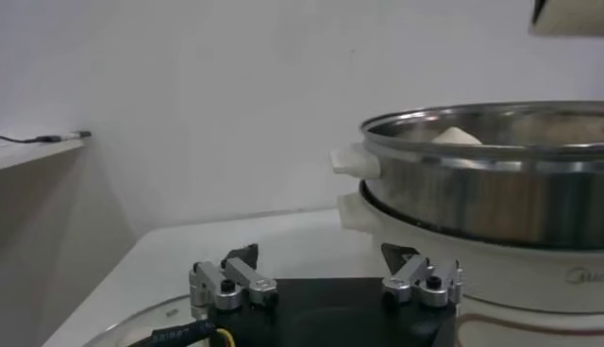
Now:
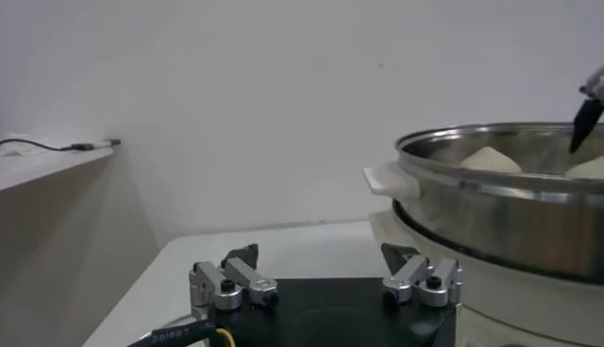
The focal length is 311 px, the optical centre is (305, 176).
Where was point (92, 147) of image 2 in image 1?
[60, 139]
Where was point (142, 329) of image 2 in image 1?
[111, 320]
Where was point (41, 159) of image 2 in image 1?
[5, 152]
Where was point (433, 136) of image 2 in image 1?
[399, 119]
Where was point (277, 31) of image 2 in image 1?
[248, 17]
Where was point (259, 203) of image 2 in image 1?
[235, 193]
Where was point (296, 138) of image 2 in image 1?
[271, 126]
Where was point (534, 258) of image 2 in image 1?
[486, 228]
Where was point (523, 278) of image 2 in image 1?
[476, 248]
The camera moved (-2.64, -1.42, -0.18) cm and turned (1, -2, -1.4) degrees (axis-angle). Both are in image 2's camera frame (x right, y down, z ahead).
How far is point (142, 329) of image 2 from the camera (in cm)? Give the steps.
In image 1: (111, 320)
Lens distortion: small
Corrected for the turn = (111, 320) rotated by (-1, 2, 1.4) degrees = (121, 319)
Shift in x = 121 - 142 = -21 px
Pixels from centre = 121 - 305 = -184 px
Depth = (focal length * move right - pixels from centre * move ahead) / shift = (311 * (-2.64) - (-184) * (-0.18)) / (-21) = (-821.04 - 33.12) / (-21) = -854.16 / (-21) = 40.7 cm
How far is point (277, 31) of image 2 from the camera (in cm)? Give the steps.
In image 1: (248, 17)
Lens distortion: small
Corrected for the turn = (248, 17) rotated by (-1, 2, 1.4) degrees = (263, 23)
Shift in x = 263 - 277 = -14 px
Pixels from centre = 263 - 305 = -42 px
Depth = (focal length * move right - pixels from centre * move ahead) / shift = (311 * (-2.64) - (-42) * (-0.18)) / (-14) = (-821.04 - 7.56) / (-14) = -828.6 / (-14) = 59.2 cm
